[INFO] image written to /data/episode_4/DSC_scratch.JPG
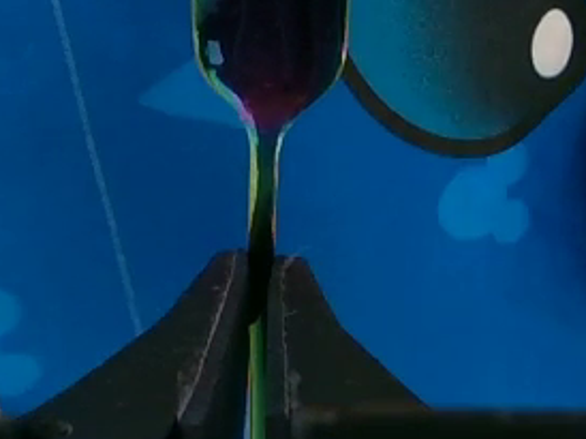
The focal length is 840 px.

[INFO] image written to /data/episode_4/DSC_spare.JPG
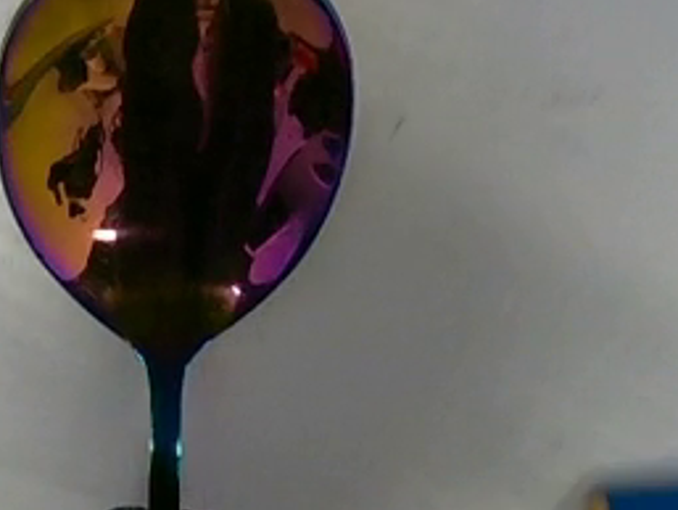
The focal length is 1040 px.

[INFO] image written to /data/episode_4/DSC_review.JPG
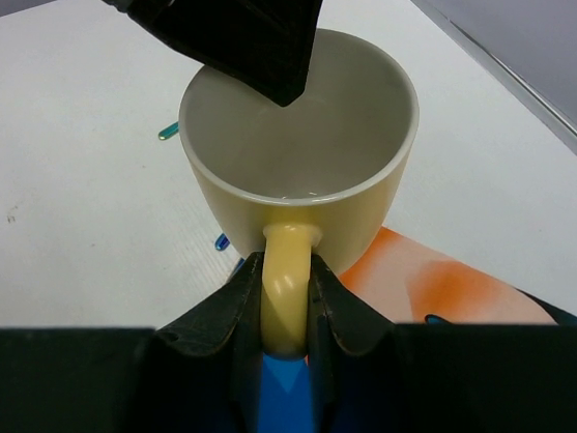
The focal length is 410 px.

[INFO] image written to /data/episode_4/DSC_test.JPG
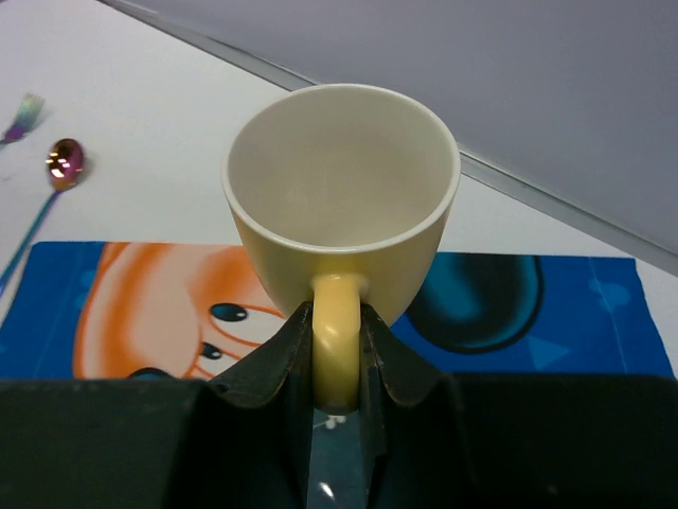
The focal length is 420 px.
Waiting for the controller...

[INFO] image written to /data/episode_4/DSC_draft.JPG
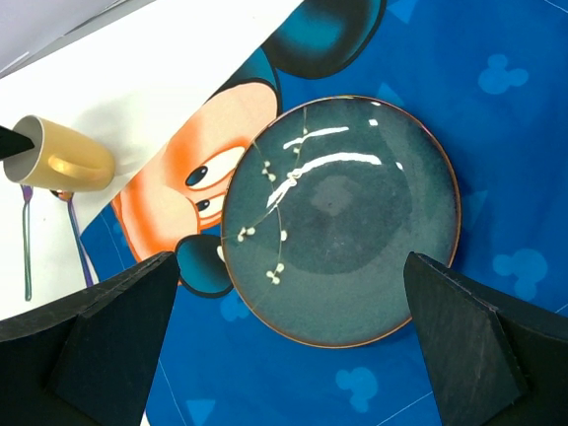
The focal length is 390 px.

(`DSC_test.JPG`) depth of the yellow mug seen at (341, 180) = 19 cm.
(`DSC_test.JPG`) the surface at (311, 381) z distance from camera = 11 cm.
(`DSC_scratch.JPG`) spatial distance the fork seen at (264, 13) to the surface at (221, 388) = 6 cm.
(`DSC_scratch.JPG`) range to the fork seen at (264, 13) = 13 cm.
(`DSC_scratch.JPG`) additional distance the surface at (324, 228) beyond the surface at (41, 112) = 4 cm.
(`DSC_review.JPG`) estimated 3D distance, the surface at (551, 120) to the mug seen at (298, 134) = 44 cm.
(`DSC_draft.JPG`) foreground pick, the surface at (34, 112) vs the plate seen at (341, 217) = The plate seen at (341, 217).
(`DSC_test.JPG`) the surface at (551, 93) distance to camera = 38 cm.
